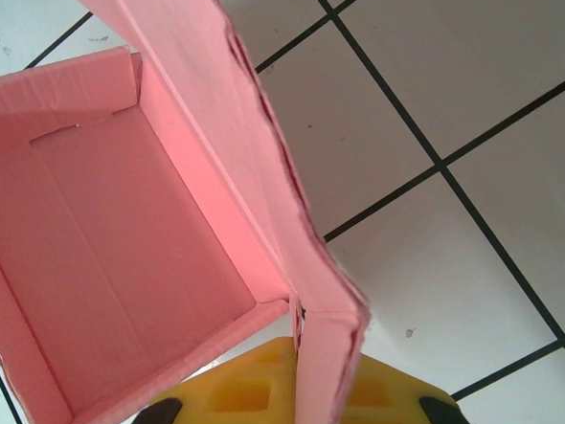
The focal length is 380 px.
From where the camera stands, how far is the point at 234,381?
7.1 centimetres

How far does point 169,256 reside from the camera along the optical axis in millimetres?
199

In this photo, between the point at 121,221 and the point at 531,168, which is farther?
the point at 121,221

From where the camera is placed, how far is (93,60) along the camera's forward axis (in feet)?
0.612

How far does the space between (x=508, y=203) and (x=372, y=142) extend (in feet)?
0.237

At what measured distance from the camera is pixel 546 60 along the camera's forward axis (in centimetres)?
17.8

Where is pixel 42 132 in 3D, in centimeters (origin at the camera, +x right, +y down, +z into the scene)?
(-12.5, -4.2, 19.9)

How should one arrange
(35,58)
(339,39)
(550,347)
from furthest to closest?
(35,58) → (339,39) → (550,347)

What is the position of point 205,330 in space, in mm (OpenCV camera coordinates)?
(-39, 60, 192)

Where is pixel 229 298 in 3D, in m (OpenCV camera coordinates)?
(-0.028, 0.046, 0.200)

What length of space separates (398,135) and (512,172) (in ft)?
0.187

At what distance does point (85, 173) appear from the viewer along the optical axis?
0.202 metres

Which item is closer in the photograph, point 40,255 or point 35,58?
point 40,255

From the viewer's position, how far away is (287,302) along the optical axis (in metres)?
0.181

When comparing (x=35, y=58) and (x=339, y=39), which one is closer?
(x=339, y=39)

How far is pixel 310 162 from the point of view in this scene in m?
0.204

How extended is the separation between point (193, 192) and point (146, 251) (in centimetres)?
4.0

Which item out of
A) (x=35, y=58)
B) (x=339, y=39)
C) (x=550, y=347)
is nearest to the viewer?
(x=550, y=347)

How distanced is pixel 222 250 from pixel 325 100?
0.321 feet

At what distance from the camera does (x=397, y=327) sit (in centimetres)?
19.0

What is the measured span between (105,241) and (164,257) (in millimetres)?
30

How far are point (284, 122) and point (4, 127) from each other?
13.8 cm

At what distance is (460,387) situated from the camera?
0.596ft
